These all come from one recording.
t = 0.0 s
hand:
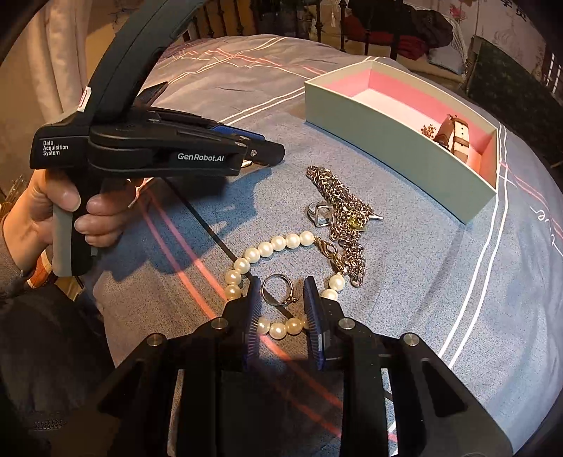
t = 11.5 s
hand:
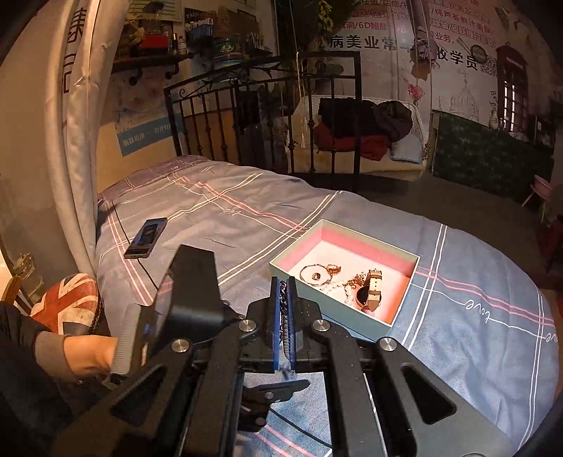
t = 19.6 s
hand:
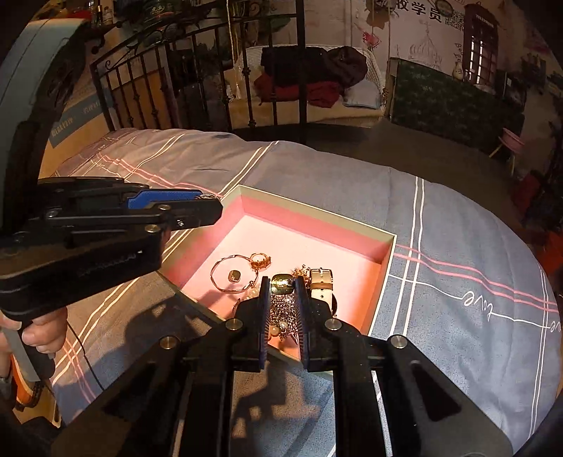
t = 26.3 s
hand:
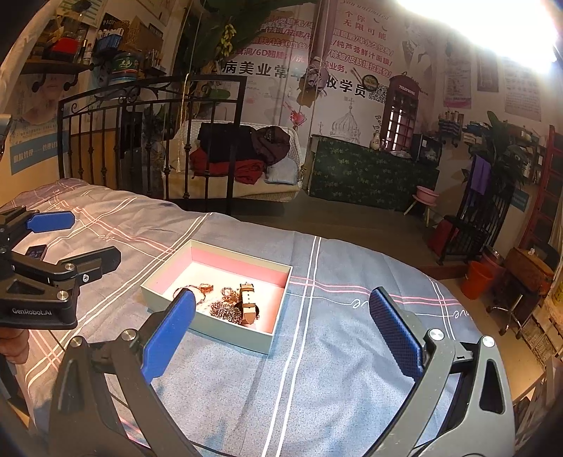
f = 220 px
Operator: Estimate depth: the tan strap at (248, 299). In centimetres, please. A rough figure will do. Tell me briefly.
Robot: Its depth is about 28 centimeters.
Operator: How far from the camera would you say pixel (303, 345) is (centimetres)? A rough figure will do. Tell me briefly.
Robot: I'd say 27 centimeters.
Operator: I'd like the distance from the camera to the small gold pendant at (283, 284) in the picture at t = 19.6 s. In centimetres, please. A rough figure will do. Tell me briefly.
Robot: It's 12 centimeters away.
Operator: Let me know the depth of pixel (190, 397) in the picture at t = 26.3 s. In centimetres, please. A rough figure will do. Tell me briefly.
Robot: Maybe 17 centimeters.
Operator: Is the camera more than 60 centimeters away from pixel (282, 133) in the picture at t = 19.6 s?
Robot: yes
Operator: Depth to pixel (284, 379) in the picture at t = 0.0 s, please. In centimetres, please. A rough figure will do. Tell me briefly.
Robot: About 10 centimeters from the camera.
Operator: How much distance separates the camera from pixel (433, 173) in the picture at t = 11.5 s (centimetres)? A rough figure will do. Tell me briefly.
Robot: The depth is 191 centimeters.
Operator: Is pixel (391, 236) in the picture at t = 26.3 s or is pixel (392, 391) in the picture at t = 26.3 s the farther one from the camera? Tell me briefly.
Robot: It would be pixel (391, 236) in the picture at t = 26.3 s.
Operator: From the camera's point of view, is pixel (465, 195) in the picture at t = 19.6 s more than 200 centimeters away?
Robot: no
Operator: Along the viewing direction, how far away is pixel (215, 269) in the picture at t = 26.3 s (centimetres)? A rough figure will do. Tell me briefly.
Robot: Around 39 centimeters.
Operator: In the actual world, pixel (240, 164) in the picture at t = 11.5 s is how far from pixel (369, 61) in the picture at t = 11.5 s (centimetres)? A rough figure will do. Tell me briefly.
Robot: Around 212 centimeters.
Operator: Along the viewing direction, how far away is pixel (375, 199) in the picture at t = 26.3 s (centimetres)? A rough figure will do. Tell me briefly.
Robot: About 259 centimeters.
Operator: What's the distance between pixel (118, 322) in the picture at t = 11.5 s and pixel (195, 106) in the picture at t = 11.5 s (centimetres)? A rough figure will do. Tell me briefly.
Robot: Straight line: 135 centimeters.
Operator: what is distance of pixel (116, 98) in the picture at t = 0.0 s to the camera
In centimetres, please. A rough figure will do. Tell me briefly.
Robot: 6 centimeters.
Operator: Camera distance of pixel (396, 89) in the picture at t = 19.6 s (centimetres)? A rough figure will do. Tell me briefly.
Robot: Depth: 161 centimeters.
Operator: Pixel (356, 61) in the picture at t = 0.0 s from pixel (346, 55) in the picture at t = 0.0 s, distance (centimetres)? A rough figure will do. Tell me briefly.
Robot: I'd say 8 centimeters.
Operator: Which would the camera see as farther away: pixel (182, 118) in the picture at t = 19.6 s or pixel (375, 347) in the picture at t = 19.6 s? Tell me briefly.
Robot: The farther one is pixel (182, 118) in the picture at t = 19.6 s.
